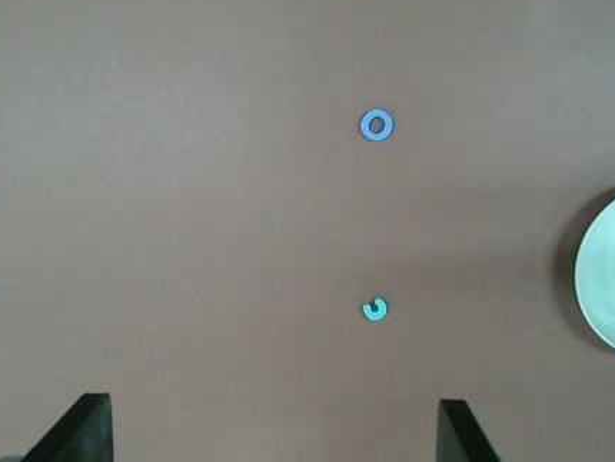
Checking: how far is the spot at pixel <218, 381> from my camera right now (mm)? Around 641 mm.
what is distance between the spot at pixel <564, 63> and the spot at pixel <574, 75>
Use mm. Around 17 mm.
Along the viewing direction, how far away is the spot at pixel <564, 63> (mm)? Around 583 mm.
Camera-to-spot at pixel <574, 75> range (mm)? Around 584 mm.
